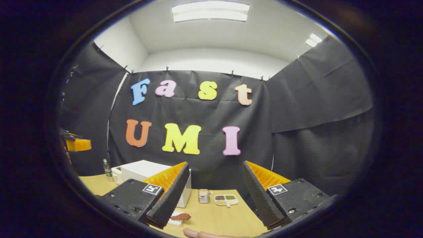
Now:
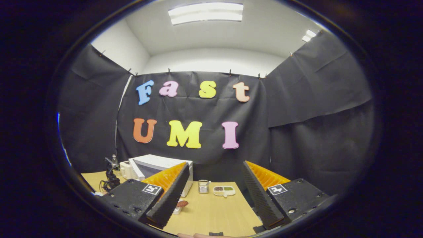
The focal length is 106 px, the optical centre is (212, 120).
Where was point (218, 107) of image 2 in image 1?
[219, 110]
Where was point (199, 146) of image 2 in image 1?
[197, 152]
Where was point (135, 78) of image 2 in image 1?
[131, 76]
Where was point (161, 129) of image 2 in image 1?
[156, 132]
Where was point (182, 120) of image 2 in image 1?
[179, 123]
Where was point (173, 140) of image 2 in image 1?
[169, 145]
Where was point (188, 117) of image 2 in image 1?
[186, 120]
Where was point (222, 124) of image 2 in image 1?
[223, 129]
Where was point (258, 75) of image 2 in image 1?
[261, 77]
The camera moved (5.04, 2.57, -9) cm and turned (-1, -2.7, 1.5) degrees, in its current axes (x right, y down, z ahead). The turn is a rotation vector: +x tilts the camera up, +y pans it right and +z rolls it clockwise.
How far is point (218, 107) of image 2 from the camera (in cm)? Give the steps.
Same point in image 1: (219, 110)
Lens distortion: small
Corrected for the turn = (219, 110) rotated by (1, 2.7, -1.5) degrees = (224, 108)
Parallax in x = 224 − 218 = 6 px, too small to triangulate
Depth by eye ≈ 113.1 cm
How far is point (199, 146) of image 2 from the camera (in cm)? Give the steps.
Same point in image 1: (197, 152)
Lens distortion: too large to triangulate
Depth by eye ≈ 103.4 cm
